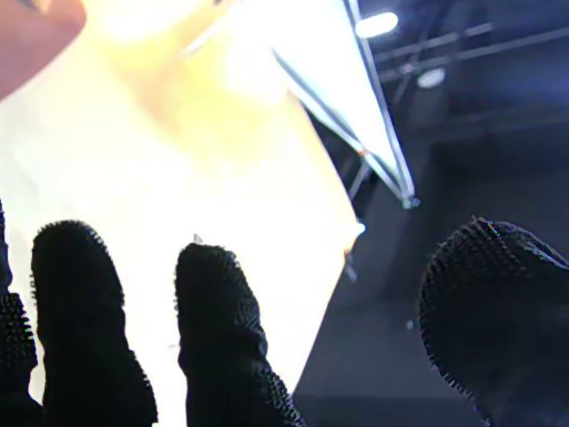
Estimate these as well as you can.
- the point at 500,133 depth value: 3855mm
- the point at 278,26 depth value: 1502mm
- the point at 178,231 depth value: 1045mm
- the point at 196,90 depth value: 1141mm
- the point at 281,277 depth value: 1246mm
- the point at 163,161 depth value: 1043mm
